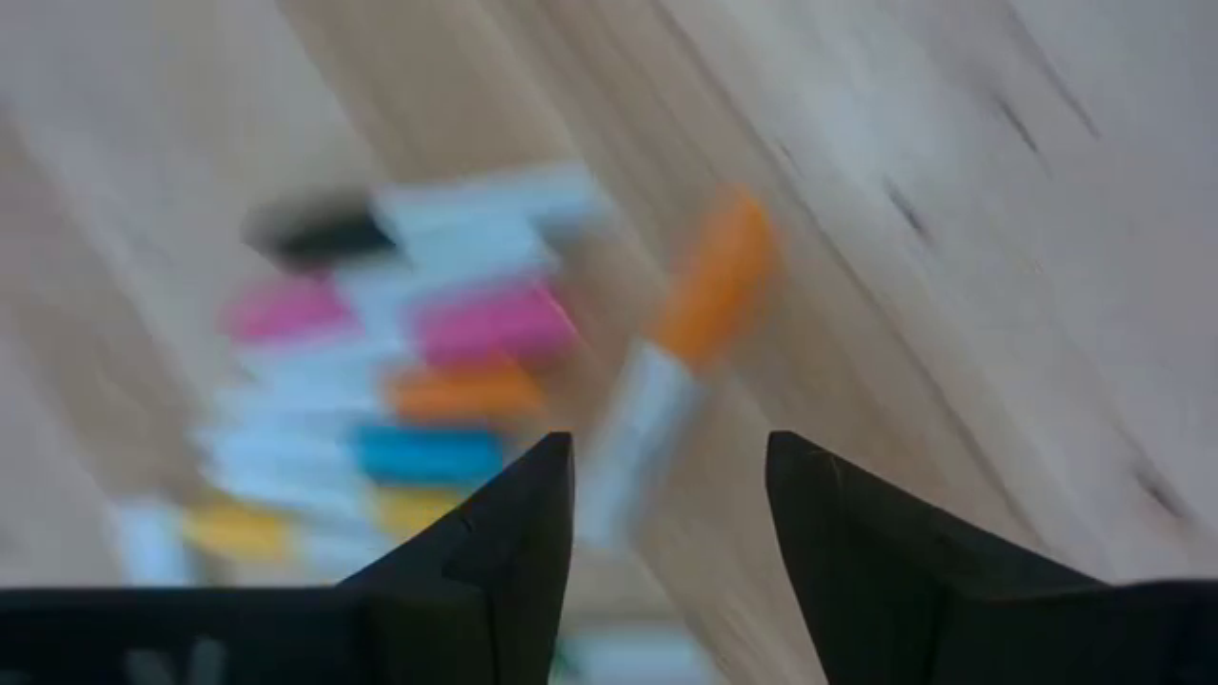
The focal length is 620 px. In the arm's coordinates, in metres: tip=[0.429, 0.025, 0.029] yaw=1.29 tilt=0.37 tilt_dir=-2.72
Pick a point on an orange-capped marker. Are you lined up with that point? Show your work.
Orange-capped marker: at (680, 352)
Going straight down, the gripper lands at: (693, 411)
Offset right in the image ≈ -0.003 m
Offset up in the image ≈ 0.015 m
Image right, in the arm's axes = (cos(yaw), sin(yaw)) = (cos(1.29), sin(1.29)) = (0.277, 0.961)
Image up, in the arm's axes = (-sin(yaw), cos(yaw)) = (-0.961, 0.277)
Move = offset right × image right + offset up × image up = -0.003 × (0.277, 0.961) + 0.015 × (-0.961, 0.277) = (-0.015, 0.001) m
New position = tip + move = (0.429, 0.025) + (-0.015, 0.001) = (0.414, 0.026) m
Length of the move = √((-0.015)² + 0.001²) = 0.015 m
Lined up (within 0.02 m)? 0.015 < 0.02, so yes
